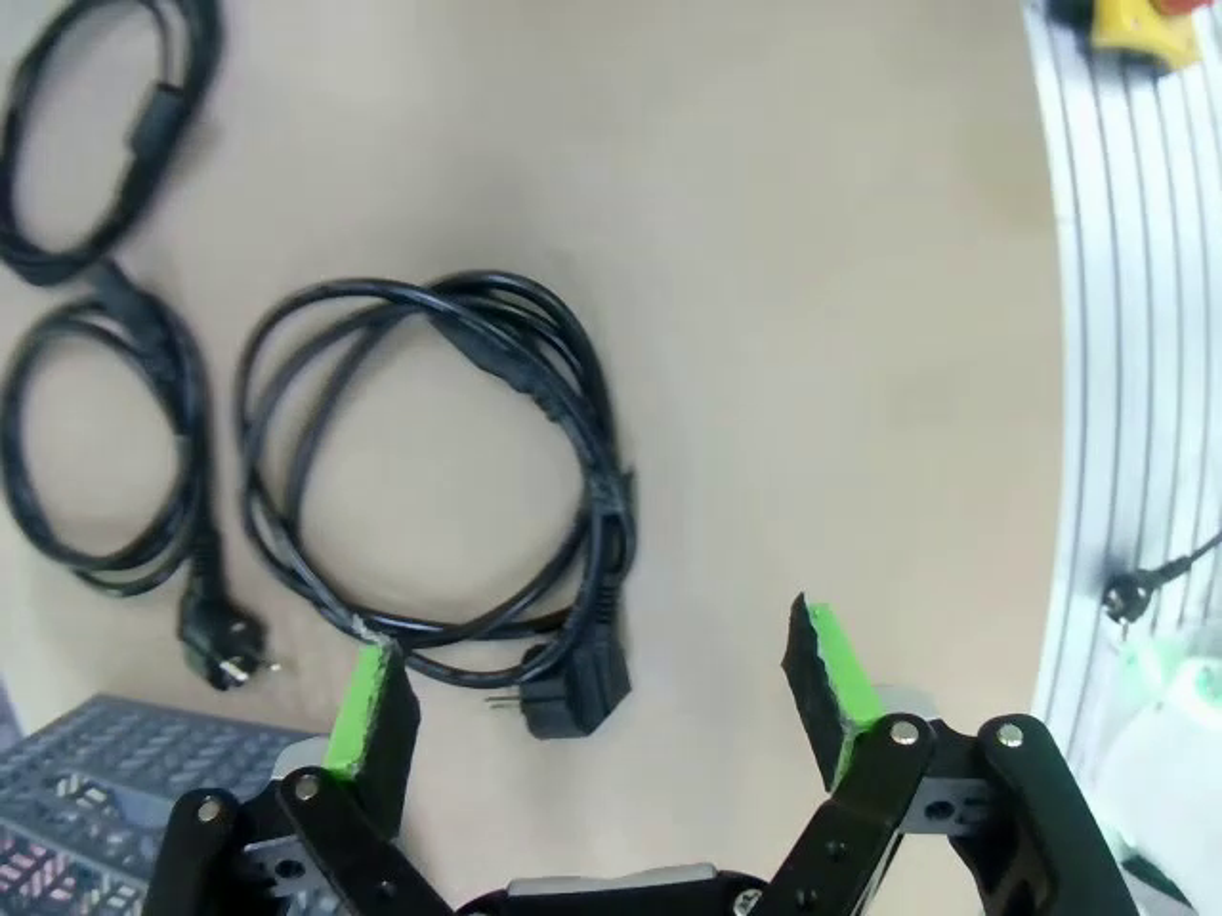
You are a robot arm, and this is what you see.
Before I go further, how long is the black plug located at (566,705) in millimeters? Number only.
45
